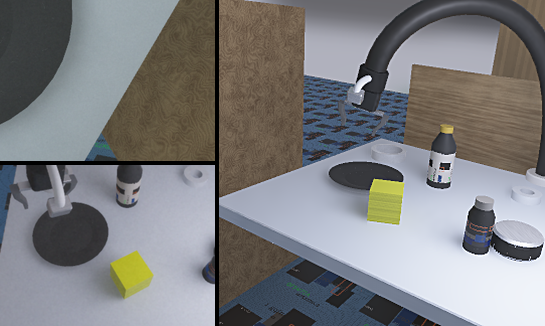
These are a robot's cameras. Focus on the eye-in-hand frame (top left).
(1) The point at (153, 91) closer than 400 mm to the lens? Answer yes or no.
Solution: No.
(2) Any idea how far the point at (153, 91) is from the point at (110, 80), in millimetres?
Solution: roughly 513 mm
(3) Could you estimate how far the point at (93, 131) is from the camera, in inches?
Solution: Estimated at 11.2 in.
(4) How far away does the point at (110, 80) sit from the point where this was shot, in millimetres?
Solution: Looks like 261 mm.
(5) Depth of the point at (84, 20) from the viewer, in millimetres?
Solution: That's 223 mm.
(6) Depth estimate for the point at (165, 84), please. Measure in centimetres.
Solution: Close to 74.0 cm.
